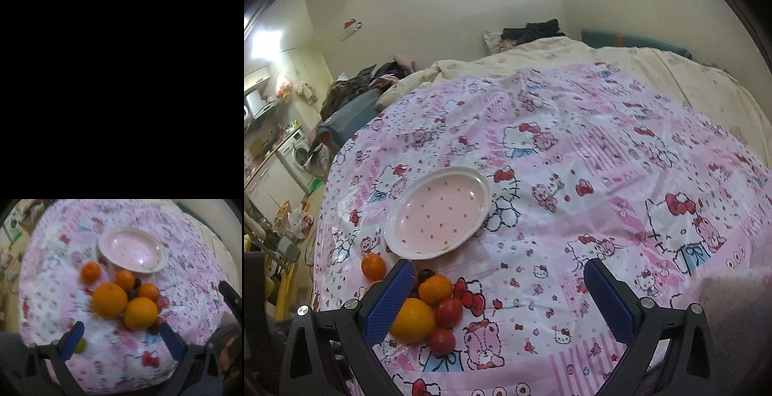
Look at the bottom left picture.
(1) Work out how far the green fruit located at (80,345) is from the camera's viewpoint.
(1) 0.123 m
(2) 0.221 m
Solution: (1) 0.123 m
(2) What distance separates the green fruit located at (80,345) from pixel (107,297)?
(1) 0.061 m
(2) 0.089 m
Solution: (2) 0.089 m
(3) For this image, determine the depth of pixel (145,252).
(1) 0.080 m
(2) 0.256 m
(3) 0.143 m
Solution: (2) 0.256 m
